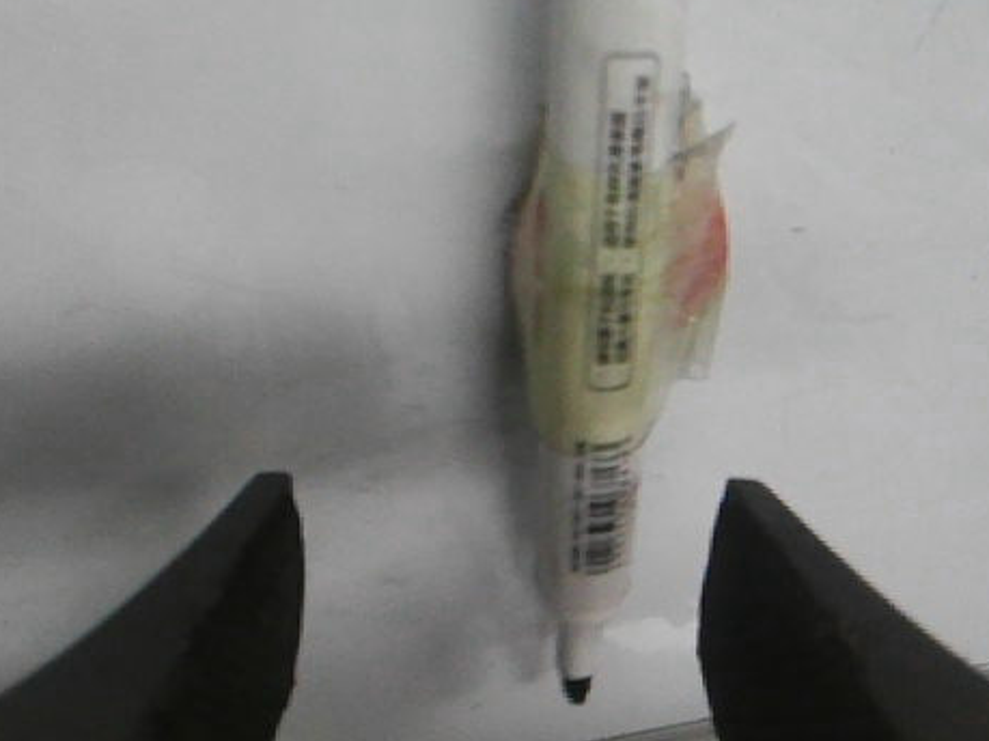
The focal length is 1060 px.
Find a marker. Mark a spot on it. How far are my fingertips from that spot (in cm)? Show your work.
Where the fingertips would meet: pixel (502, 551), depth ≈ 11.6 cm
Marker: pixel (617, 291), depth ≈ 13.1 cm
Forward = object depth - fingertip depth = 13.1 - 11.6 = 1.5 cm
Right of the fingertips ≈ 1.4 cm
Down from the fingertips ≈ -2.8 cm
Distance = sqrt(forward^2 + right^2 + down^2) = sqrt(1.5^2 + 1.4^2 + (-2.8)^2) = 3.5 cm
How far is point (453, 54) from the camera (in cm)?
14.1
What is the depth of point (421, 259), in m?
0.154
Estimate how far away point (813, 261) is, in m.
0.161
